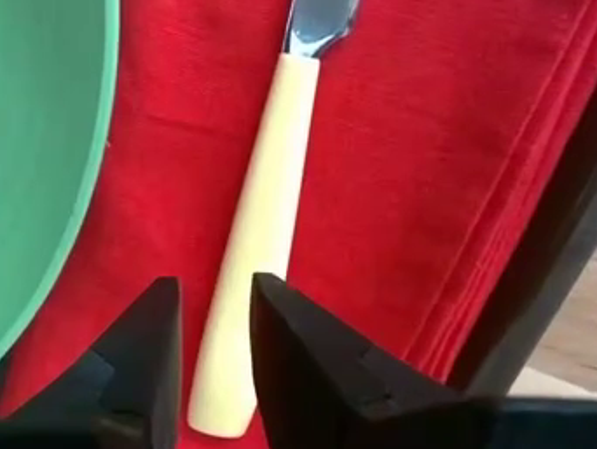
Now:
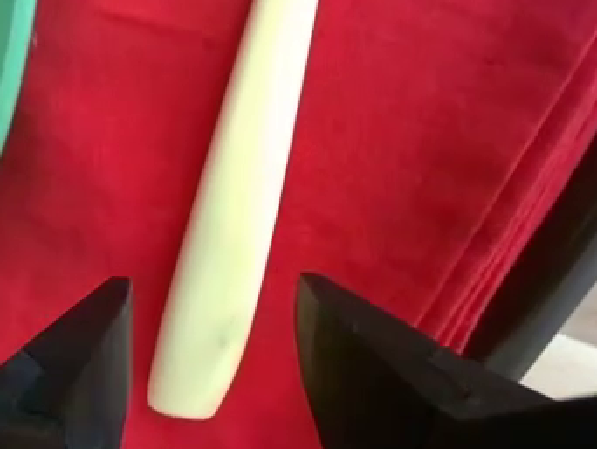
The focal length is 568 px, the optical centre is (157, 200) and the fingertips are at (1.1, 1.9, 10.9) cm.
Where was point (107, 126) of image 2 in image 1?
[157, 201]
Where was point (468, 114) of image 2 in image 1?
[433, 190]
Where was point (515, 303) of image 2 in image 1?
[488, 339]
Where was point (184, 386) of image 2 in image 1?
[218, 409]
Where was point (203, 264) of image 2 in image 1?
[231, 305]
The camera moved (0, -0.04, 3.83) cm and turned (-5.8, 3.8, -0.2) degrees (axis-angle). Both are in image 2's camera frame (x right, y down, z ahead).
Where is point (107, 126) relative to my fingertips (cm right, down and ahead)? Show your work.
In image 1: (157, 201)
Lens distortion: small
Corrected for the turn = (157, 201) rotated by (5.8, -3.8, 0.2) degrees = (119, 143)
Shift in y = 143 − 126 = 17 px
Pixels from centre = 143 − 200 = -57 px
Depth = (focal length × move down − pixels from centre × move ahead) / shift = (568 × (-0.04) − (-57) × 3.83) / 17 = (-22.72 − (-218.31)) / 17 = 195.59 / 17 = 11.5 cm
Right of the camera = (x − centre x) × depth / focal length = (107 − 157) × 11.5 / 568 = -1.0 cm
Down from the camera = (y − centre y) × depth / focal length = (126 − 200) × 11.5 / 568 = -1.5 cm
From the fingertips = (right, down, depth) − fingertips = (-1.0, -1.5, 11.5) − (1.1, 1.9, 10.9) = (-2.1, -3.4, 0.6) cm
If I closed now, would that point be between the fingertips? no
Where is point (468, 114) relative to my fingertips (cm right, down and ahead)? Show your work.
In image 1: (433, 190)
Lens distortion: small
Corrected for the turn = (433, 190) rotated by (5.8, -3.8, 0.2) degrees = (390, 134)
Shift in x = 390 − 468 = -78 px
Pixels from centre = 390 − 157 = 233 px
Depth = (focal length × move right − pixels from centre × move ahead) / shift = (568 × 0 − 233 × 3.83) / (-78) = (0 − 892.39) / (-78) = -892.39 / (-78) = 11.4 cm
Right of the camera = (x − centre x) × depth / focal length = (468 − 157) × 11.4 / 568 = 6.2 cm
Down from the camera = (y − centre y) × depth / focal length = (114 − 200) × 11.4 / 568 = -1.7 cm
From the fingertips = (right, down, depth) − fingertips = (6.2, -1.7, 11.4) − (1.1, 1.9, 10.9) = (5.1, -3.6, 0.5) cm
If I closed now, would that point be between the fingertips? no
